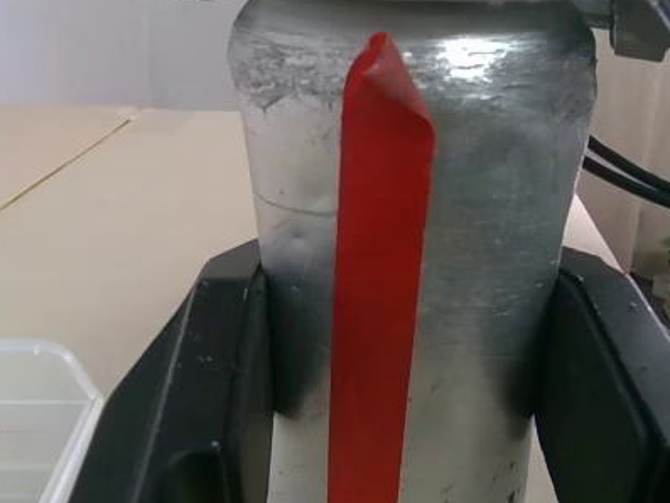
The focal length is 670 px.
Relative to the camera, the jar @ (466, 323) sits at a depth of 75 millimetres.
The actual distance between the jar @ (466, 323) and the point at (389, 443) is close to 17 millimetres.
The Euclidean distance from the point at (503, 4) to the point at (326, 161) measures 23 millimetres.
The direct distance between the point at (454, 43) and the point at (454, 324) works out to 31 millimetres.
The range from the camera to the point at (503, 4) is 64 millimetres.
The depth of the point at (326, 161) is 69 millimetres.
